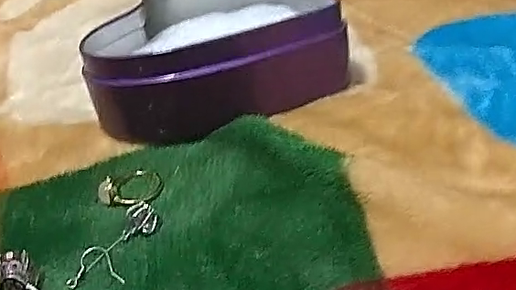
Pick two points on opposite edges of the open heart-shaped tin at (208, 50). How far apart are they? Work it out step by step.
Real size ≈ 9.9 cm
Edges: (87, 90), (342, 8)
Apparent size = √((342 − 87)² + (90 − 8)²) = 268 px
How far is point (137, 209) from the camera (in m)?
0.183
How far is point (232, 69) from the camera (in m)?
0.189
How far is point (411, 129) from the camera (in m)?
0.185
